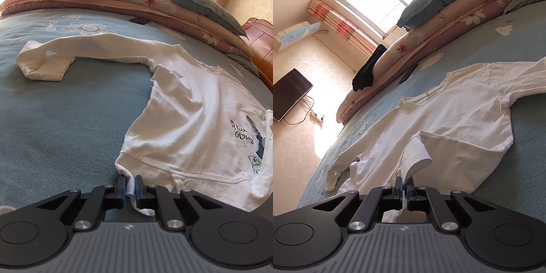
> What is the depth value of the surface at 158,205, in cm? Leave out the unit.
7.8
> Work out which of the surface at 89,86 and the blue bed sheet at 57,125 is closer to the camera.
blue bed sheet at 57,125
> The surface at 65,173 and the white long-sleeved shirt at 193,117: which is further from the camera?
white long-sleeved shirt at 193,117
